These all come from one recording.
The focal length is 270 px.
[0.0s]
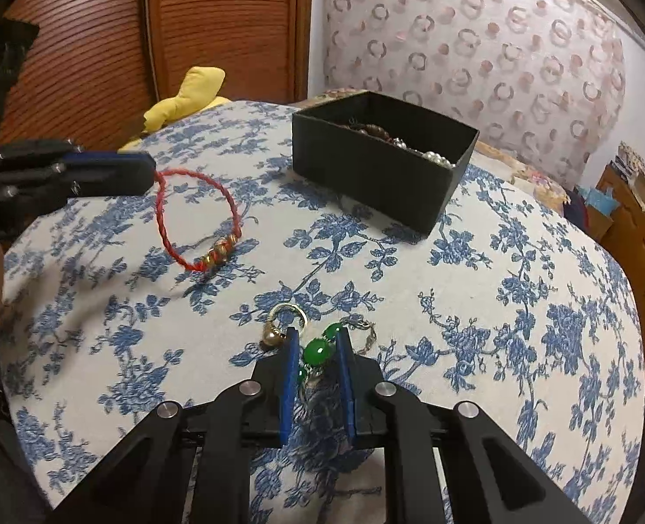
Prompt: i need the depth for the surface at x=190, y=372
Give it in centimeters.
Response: 11.6cm.

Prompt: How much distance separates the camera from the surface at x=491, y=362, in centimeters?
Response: 12.4cm.

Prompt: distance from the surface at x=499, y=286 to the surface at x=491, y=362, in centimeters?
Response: 6.0cm.

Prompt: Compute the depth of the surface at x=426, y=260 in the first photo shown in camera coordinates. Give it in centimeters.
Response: 17.1cm.

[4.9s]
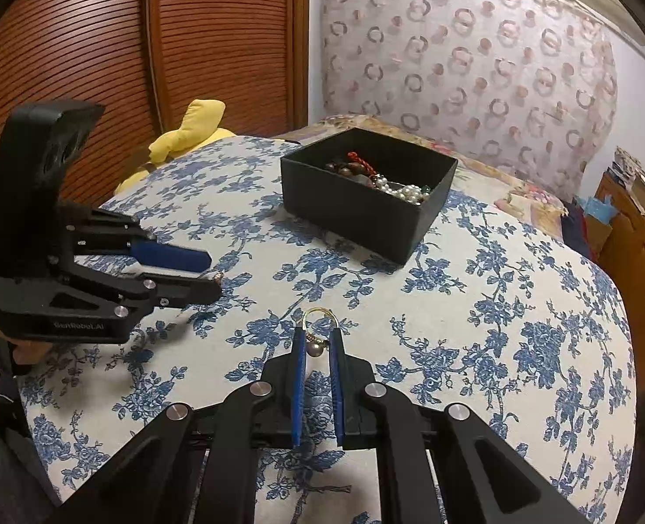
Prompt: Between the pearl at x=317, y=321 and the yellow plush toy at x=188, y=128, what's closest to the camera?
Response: The pearl.

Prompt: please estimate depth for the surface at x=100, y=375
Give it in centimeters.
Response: 13.0cm.

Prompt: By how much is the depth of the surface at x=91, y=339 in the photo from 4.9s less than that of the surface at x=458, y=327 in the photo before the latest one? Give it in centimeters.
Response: 5.6cm.

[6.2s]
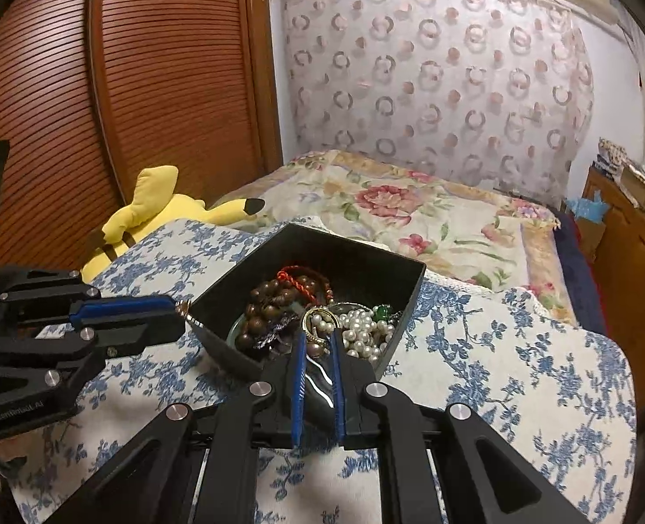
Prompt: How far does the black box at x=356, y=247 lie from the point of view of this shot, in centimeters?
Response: 21.7cm.

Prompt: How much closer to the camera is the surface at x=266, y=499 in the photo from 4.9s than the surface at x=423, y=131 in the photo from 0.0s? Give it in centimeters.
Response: 15.0cm.

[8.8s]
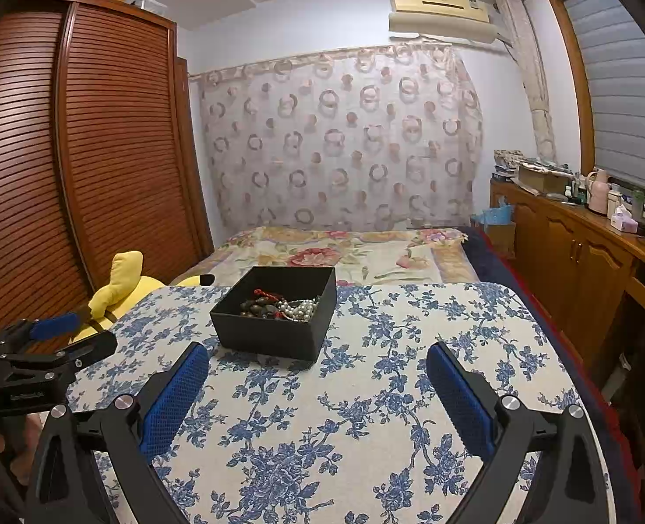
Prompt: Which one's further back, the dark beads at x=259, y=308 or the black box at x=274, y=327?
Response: The dark beads.

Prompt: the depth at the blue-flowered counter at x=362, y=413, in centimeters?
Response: 22.0cm.

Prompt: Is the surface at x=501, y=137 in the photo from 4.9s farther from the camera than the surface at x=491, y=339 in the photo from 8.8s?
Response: Yep.

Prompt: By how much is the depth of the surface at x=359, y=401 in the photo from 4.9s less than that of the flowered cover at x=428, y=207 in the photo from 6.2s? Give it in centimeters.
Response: 89.9cm.

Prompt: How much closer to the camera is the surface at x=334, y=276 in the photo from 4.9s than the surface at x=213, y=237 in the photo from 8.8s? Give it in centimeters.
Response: 216.0cm.

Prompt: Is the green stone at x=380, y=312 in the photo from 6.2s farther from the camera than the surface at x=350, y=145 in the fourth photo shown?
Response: Nope.

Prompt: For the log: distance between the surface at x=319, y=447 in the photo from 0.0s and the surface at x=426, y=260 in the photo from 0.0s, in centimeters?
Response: 13.1cm.

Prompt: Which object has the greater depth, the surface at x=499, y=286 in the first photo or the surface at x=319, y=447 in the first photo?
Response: The surface at x=499, y=286 in the first photo.

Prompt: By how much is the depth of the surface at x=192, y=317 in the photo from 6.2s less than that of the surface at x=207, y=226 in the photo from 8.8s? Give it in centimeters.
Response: 207.6cm.

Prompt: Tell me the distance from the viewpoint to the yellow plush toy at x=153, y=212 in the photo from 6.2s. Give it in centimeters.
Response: 55.5cm.

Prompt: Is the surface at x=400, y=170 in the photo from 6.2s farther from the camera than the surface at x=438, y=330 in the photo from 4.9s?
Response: Yep.

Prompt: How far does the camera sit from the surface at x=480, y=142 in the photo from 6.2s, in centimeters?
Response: 151.1cm.

